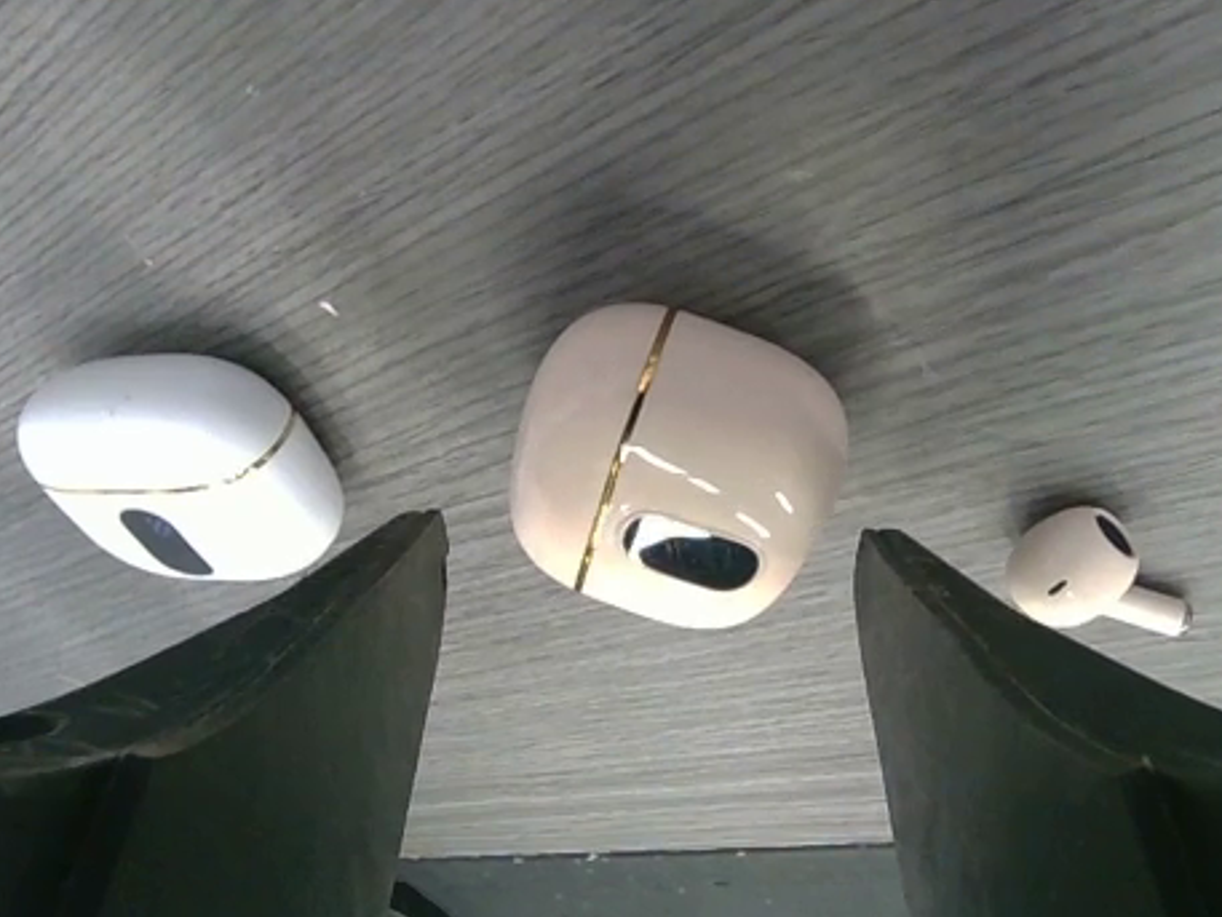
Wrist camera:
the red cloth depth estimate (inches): Red cloth not visible
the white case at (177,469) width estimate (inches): 2.0
